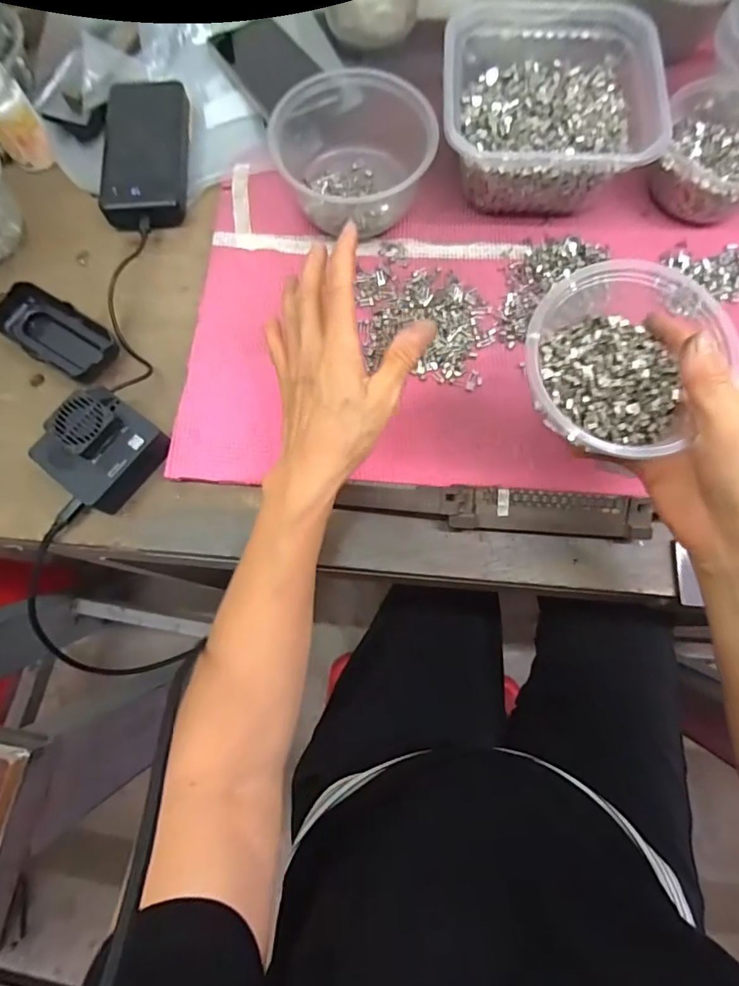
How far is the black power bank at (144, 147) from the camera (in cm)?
47.0
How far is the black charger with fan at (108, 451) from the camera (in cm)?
38.3
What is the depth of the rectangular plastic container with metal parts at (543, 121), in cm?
43.1
